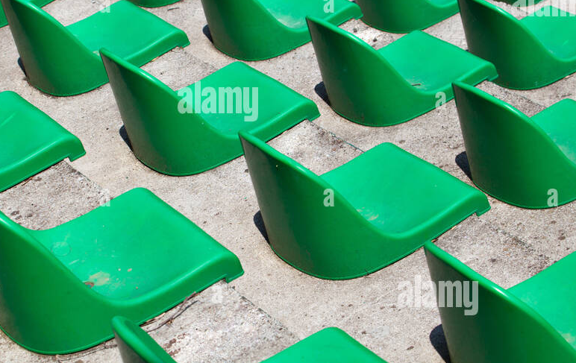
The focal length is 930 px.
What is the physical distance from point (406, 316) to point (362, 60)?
1.28 metres

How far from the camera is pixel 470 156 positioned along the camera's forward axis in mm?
3766

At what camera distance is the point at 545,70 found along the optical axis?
15.0ft

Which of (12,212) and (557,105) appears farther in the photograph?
(557,105)

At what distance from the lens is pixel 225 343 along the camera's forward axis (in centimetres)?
295

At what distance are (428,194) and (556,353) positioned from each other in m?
1.05

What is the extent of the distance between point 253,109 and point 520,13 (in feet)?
7.16

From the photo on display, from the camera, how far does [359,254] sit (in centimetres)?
327

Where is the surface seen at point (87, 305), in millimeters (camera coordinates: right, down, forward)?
(-619, 384, 2858)

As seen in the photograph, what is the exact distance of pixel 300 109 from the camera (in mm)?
4005

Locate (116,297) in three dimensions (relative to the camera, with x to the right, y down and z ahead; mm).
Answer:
(-572, 387, 3093)

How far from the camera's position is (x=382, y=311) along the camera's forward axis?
318 cm

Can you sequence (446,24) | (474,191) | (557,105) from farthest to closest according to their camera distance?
(446,24), (557,105), (474,191)

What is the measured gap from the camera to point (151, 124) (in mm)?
3701

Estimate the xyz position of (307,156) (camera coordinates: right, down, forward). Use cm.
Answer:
(8, -10, 394)

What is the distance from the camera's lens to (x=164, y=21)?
15.7 feet

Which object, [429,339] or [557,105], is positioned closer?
[429,339]

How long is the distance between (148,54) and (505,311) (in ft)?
8.45

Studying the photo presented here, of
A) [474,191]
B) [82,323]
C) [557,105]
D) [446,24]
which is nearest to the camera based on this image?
[82,323]

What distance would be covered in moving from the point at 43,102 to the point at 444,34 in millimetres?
2176

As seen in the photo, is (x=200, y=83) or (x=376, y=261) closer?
(x=376, y=261)

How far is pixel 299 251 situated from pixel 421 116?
1207 mm

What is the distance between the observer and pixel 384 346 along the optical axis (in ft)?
10.0
